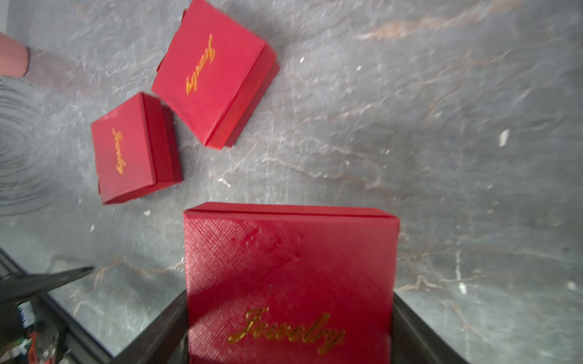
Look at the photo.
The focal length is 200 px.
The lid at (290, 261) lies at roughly 0.076 meters from the camera.
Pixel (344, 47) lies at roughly 0.156 meters from the camera.
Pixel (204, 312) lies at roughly 0.078 meters from the camera.
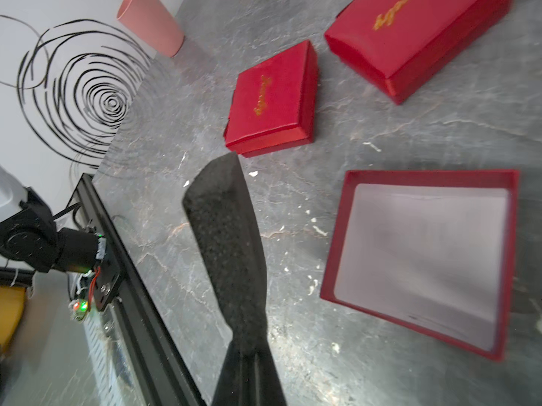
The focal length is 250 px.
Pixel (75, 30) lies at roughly 0.507 meters from the camera.
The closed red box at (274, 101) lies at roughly 0.231 meters from the camera.
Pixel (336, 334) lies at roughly 0.175 meters from the camera.
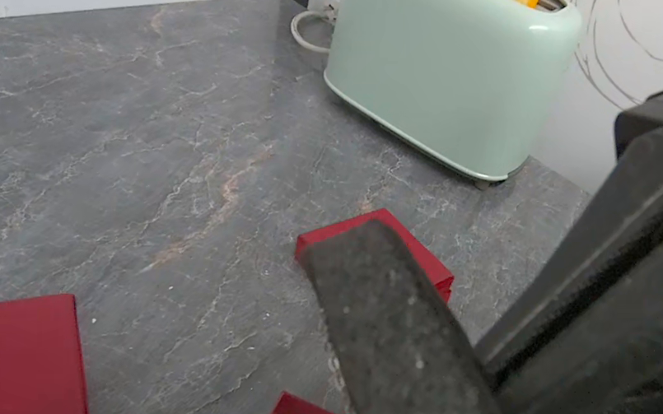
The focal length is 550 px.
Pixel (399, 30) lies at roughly 0.514 meters from the camera.
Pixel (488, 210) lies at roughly 0.516 meters from the camera.
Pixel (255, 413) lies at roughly 0.317 meters from the camera.
